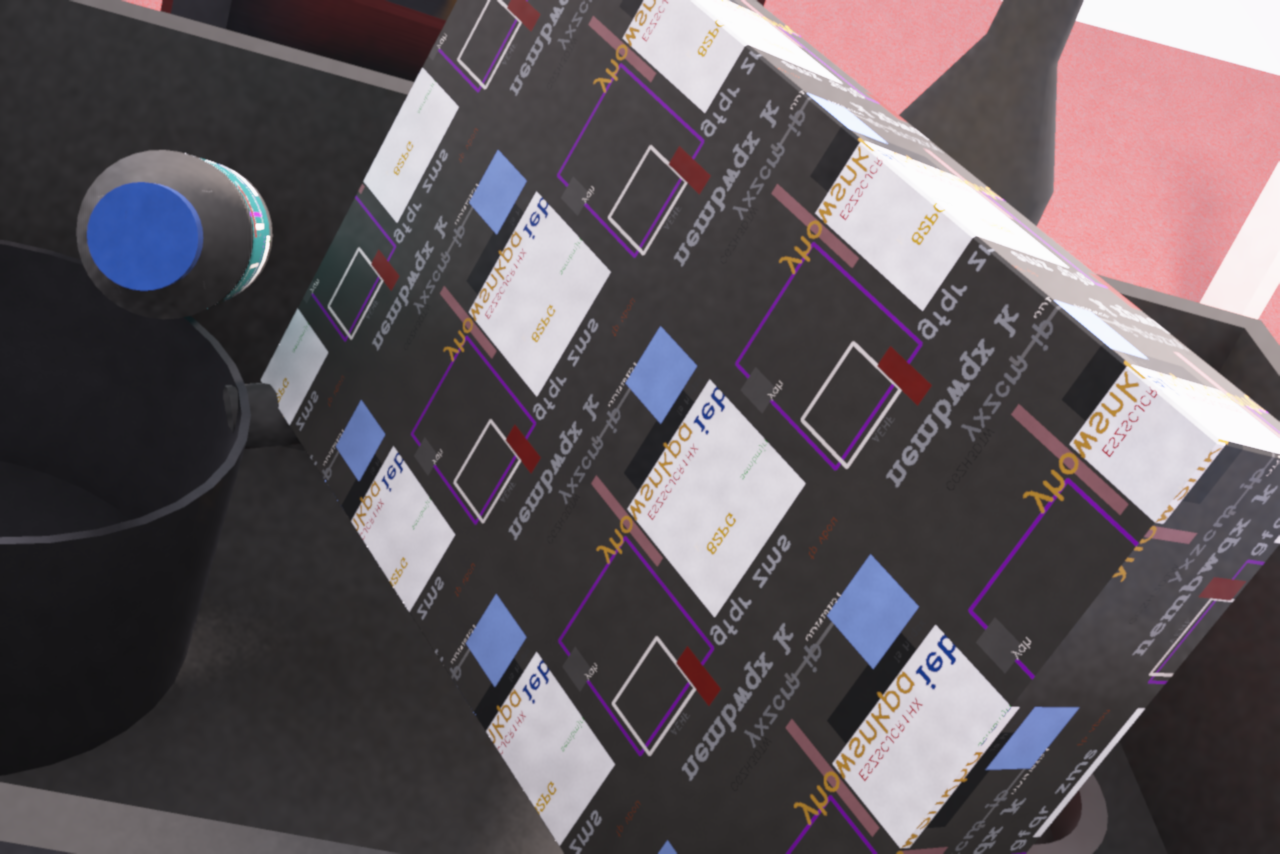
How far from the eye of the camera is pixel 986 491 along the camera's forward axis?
1.221 feet

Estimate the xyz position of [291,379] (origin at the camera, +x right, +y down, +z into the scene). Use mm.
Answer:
(-116, -16, 570)

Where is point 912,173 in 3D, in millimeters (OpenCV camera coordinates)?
(65, -60, 407)

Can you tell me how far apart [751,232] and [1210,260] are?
3947 mm

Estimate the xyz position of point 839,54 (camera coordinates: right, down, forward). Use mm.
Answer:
(531, -991, 4550)

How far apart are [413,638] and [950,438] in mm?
315

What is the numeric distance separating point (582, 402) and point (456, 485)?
0.185ft

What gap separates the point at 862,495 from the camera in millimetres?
396

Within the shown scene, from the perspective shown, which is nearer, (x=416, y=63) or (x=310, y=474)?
(x=310, y=474)

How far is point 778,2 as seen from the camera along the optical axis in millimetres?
4773

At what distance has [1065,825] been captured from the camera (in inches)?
25.95

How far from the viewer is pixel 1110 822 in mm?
687

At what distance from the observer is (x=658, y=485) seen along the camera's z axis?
44.3cm

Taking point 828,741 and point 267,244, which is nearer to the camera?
point 828,741

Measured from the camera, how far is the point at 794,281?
0.418 meters

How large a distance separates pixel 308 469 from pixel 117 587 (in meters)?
0.206

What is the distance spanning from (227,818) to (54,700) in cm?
6.6

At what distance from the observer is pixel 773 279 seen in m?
0.423

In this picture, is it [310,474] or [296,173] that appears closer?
[296,173]

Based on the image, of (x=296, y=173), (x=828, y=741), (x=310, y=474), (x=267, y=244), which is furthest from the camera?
(x=310, y=474)

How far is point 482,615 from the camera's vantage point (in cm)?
48.6

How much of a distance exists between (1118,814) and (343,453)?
35.7 centimetres

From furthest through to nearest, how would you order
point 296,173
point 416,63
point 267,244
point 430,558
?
point 416,63, point 296,173, point 267,244, point 430,558
